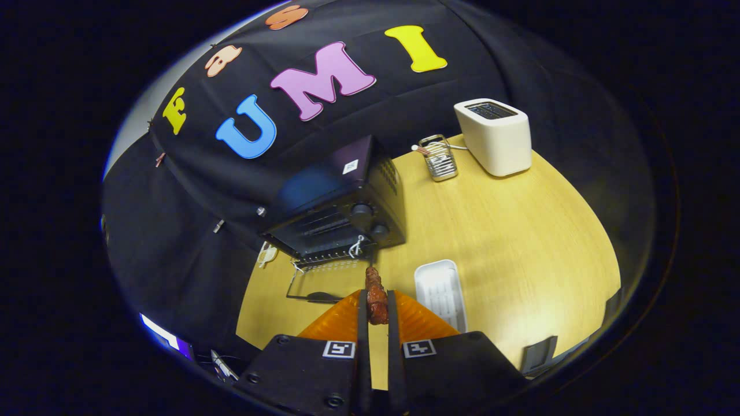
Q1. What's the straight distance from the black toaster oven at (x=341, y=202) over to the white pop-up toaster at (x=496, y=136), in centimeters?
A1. 32.4 cm.

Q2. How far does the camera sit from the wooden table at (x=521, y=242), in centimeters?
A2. 25.4 cm.

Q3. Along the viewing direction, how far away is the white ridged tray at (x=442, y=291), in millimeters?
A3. 263 mm.

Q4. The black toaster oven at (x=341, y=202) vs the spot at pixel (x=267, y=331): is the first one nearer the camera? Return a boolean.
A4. True

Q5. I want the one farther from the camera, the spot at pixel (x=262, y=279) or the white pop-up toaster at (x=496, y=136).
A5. The spot at pixel (x=262, y=279).

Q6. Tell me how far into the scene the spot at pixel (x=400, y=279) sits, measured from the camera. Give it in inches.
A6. 13.6 in.

